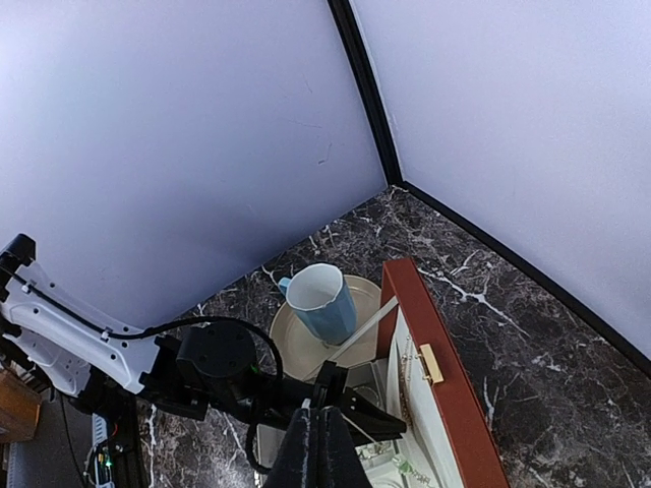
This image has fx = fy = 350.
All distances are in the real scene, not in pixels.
distance from the spot at pixel x=156, y=103 to the spot at pixel x=427, y=185 is roughly 56.4 cm
From the viewpoint of this photo, the spot at pixel x=156, y=103 is 53.1 cm away.
The spot at pixel x=354, y=356 sits 49.6 cm from the camera.
The estimated distance from the spot at pixel x=273, y=48 to the spot at pixel x=135, y=471 is 79.0 cm.
The additional distance from the camera to the spot at pixel x=273, y=48, beyond the spot at pixel x=135, y=471, is 11.6 cm.
